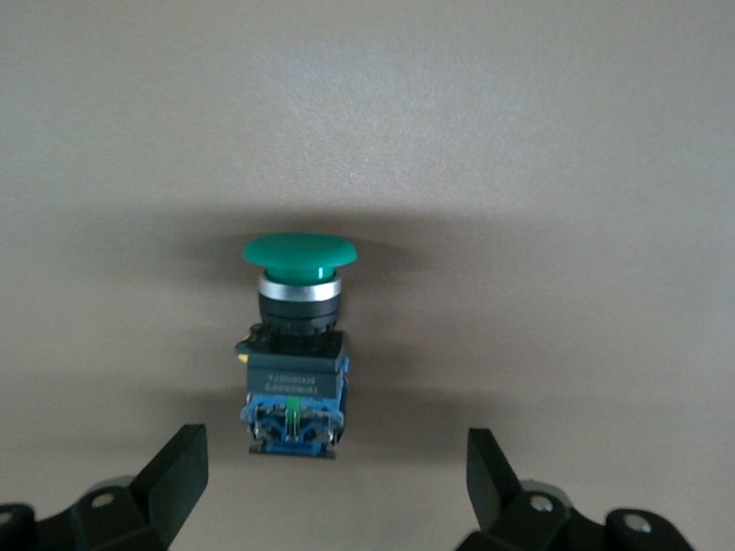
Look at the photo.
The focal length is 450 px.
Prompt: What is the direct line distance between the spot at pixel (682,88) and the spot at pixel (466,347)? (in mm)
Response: 126

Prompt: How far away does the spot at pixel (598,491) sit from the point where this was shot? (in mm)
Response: 195

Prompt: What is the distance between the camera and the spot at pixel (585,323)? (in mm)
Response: 180

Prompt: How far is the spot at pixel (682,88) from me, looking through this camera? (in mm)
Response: 163

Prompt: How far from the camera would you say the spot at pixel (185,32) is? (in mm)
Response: 160

